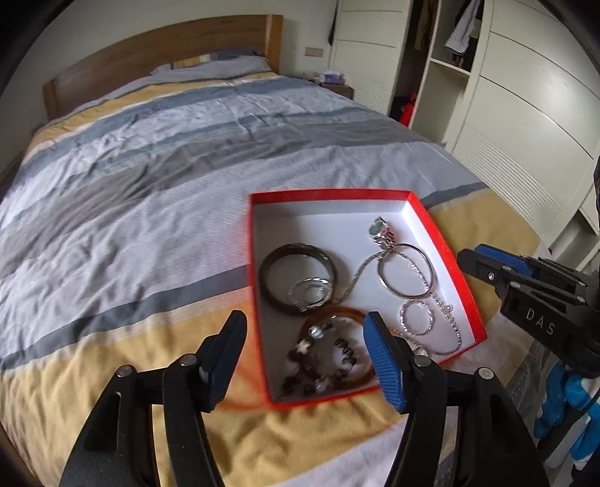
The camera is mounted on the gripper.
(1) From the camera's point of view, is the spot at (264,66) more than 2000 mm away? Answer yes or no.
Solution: No
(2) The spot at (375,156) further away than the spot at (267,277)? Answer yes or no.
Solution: Yes
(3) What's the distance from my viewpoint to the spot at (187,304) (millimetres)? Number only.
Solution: 193
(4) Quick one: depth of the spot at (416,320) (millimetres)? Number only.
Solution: 209
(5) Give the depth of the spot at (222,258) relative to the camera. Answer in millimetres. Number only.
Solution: 229
